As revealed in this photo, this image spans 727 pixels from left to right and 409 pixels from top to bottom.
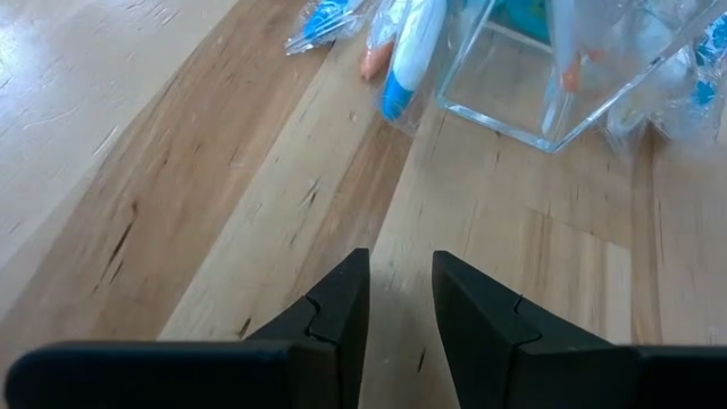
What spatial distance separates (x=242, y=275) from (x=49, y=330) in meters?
0.05

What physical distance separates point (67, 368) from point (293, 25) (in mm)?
148

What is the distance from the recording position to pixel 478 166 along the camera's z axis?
0.14 m

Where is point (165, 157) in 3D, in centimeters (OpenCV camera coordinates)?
(-6.3, -1.6, 11.5)

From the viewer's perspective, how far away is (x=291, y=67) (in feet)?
0.47

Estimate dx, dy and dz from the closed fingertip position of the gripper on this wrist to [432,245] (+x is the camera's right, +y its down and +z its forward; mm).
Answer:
(11, -7, 9)

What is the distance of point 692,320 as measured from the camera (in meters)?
0.12

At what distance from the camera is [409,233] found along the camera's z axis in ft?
0.39

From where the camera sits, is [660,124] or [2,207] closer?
[2,207]

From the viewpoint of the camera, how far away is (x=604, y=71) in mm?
132

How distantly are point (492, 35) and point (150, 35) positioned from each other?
0.475 feet

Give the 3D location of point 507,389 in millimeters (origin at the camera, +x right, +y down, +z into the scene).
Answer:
(24, 31, 61)

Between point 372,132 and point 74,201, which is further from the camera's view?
point 372,132

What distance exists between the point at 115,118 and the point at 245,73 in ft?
0.15

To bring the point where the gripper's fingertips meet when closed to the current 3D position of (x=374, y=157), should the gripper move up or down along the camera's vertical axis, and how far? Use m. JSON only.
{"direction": "up", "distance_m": 0.037}

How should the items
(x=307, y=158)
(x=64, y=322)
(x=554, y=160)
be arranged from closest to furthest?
(x=64, y=322), (x=307, y=158), (x=554, y=160)

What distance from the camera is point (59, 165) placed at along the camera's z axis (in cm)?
10.8

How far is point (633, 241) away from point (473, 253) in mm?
66

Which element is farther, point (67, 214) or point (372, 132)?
point (372, 132)

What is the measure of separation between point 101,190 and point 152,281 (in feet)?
0.11

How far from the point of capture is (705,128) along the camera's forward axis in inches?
6.68

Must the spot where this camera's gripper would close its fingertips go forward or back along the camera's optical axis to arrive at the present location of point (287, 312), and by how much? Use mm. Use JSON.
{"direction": "back", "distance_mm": 42}

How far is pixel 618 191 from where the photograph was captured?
0.476 feet

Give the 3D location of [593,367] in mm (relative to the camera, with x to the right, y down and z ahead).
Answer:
(26, 18, 41)

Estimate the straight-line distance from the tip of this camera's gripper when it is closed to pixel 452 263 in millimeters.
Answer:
20

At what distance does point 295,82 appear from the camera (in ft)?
0.46

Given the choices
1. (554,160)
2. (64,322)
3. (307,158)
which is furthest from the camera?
(554,160)
